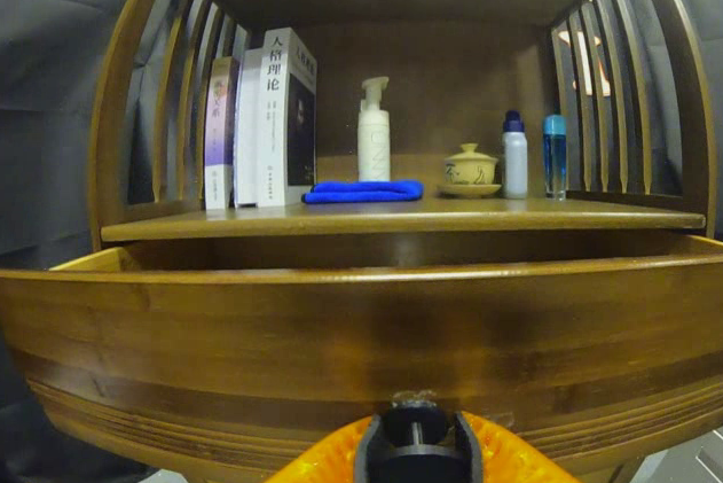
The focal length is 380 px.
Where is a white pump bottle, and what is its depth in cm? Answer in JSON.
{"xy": [375, 135], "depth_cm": 47.0}
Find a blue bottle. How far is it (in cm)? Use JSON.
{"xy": [553, 155], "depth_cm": 50.7}
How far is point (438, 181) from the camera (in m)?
0.595
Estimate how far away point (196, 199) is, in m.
0.417
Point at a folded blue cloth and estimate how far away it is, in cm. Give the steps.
Position in the image: (362, 192)
Opposite edges: (307, 193), (423, 189)
Apparent size = √((423 − 307)² + (193 − 189)²) = 116 px
Real size ≈ 14.3 cm
Distance = focal length × real size ÷ apparent size = 380 × 14.3 ÷ 116 = 46.8 cm
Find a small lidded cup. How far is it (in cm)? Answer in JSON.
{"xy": [469, 170], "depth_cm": 47.4}
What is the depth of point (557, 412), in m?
0.158
